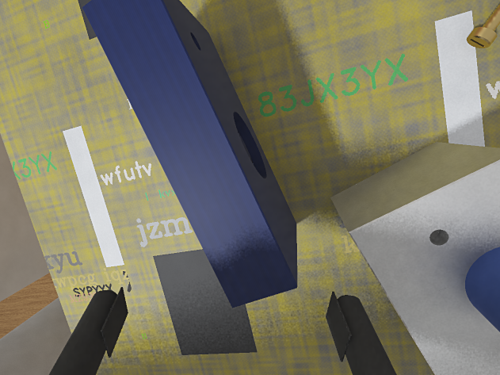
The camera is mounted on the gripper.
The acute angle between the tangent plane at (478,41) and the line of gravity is 0 degrees.
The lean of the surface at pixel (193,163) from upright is 90 degrees.
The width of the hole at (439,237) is 0.6 cm.
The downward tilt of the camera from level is 75 degrees.
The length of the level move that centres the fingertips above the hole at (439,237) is 7.7 cm.
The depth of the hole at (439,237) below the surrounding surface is 0.6 cm.
